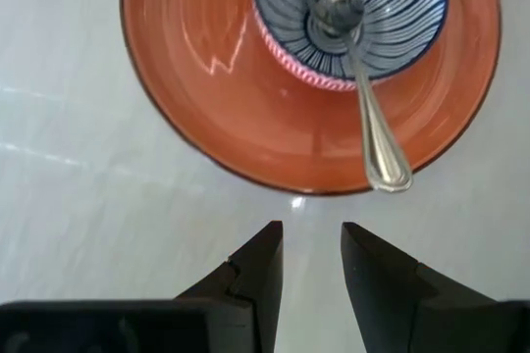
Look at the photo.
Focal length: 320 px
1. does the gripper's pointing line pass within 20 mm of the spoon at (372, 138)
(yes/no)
no
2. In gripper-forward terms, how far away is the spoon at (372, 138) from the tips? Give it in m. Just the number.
0.047
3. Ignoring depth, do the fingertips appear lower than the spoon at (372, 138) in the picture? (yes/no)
yes
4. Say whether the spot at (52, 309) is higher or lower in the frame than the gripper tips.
lower
